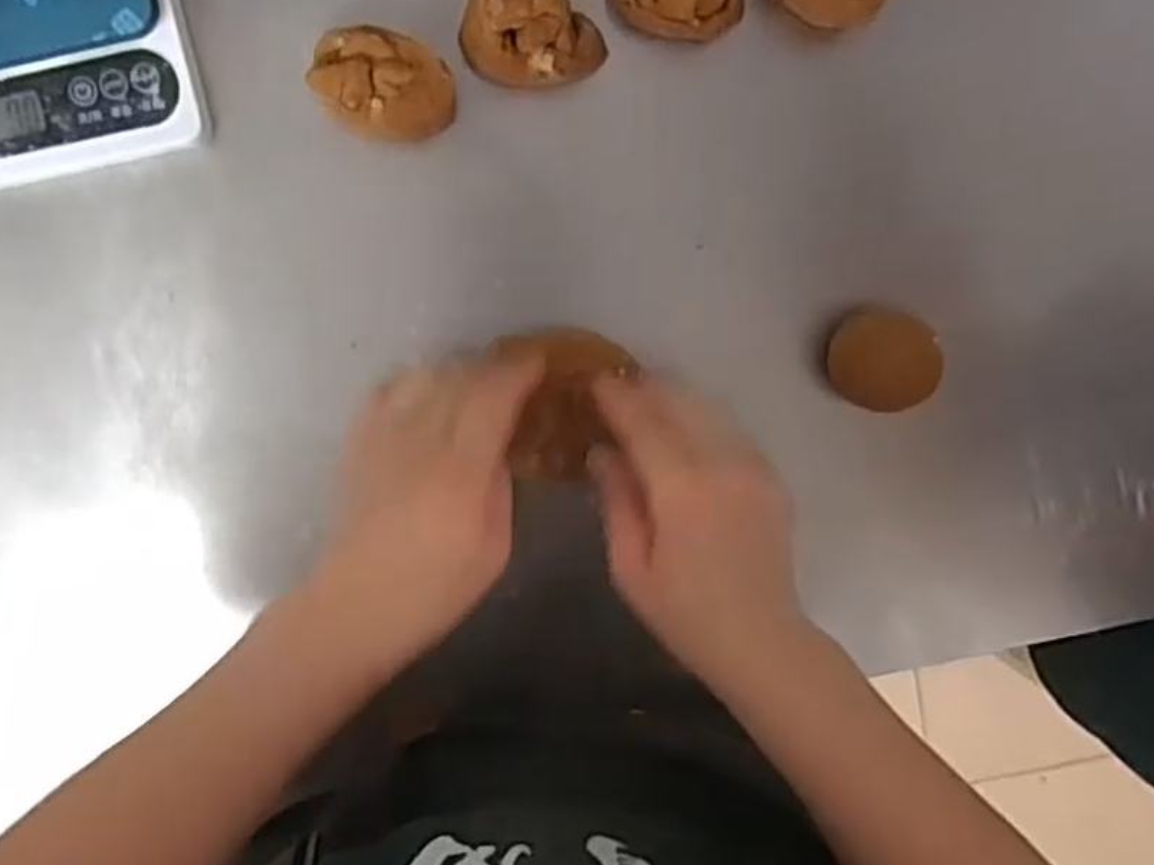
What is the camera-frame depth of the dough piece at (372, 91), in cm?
43.0
